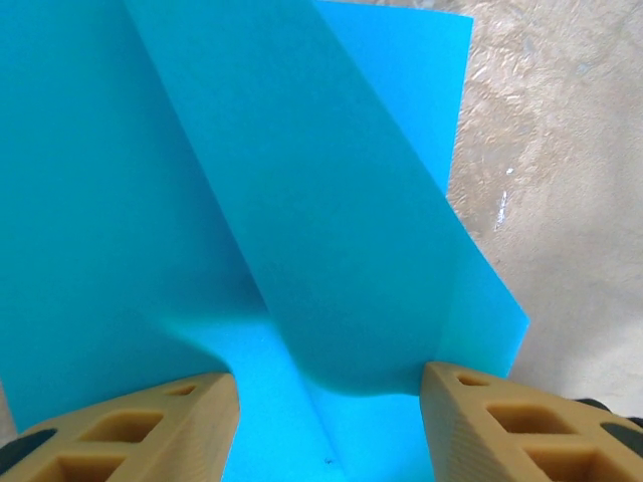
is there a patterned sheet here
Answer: No
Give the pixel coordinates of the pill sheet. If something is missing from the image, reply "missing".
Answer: missing
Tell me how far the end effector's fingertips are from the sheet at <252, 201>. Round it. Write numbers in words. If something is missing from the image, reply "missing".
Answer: Five centimetres
